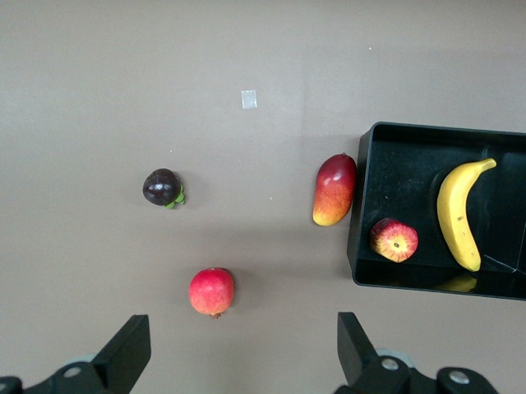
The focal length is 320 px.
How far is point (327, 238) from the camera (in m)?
0.569
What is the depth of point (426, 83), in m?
0.522
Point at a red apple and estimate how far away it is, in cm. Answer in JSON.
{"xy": [393, 240], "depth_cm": 49.3}
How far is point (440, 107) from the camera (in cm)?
52.7
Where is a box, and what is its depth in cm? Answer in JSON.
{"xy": [404, 162], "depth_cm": 54.4}
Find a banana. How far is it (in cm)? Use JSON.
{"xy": [455, 188], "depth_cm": 50.5}
